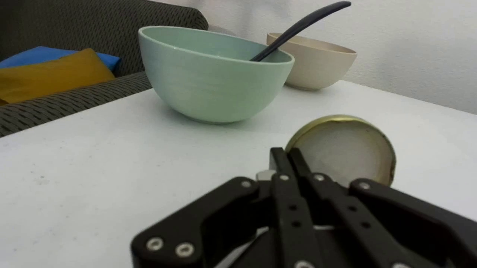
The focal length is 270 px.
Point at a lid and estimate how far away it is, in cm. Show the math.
Pixel: (344, 152)
Endpoints: (300, 128), (394, 171)
Apparent size = sqrt((394 - 300)**2 + (171 - 128)**2) = 103 px
Actual size ~ 6.8 cm
Distance = focal length * actual size / apparent size = 270 * 6.8 / 103 = 17.8 cm
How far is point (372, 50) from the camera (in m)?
0.734
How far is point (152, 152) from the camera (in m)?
0.206
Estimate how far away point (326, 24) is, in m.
0.758
